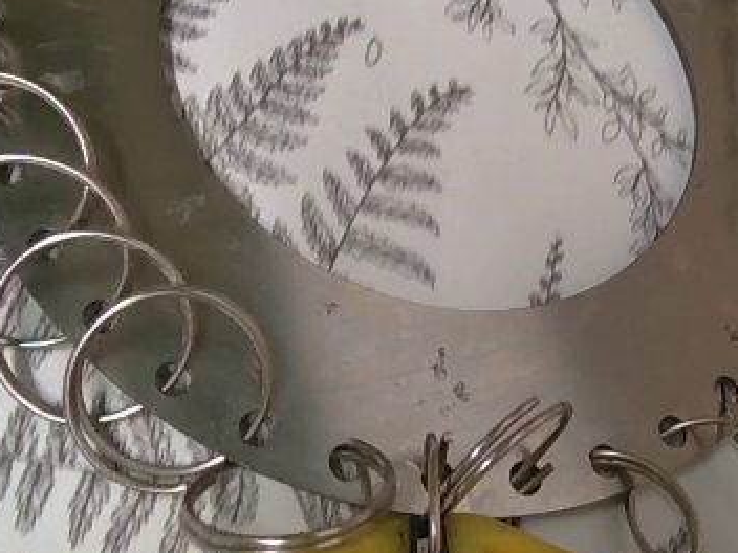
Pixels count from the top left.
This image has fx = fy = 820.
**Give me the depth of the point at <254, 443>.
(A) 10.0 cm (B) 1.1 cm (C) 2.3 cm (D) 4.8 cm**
A

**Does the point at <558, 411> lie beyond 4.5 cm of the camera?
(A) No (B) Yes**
B

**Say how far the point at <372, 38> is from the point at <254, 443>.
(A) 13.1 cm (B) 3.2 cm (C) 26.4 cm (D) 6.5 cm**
D

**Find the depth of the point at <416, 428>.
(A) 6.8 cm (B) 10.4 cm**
B

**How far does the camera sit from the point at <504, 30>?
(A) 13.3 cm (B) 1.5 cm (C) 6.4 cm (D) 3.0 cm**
A

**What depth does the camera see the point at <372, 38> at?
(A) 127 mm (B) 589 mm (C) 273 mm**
A

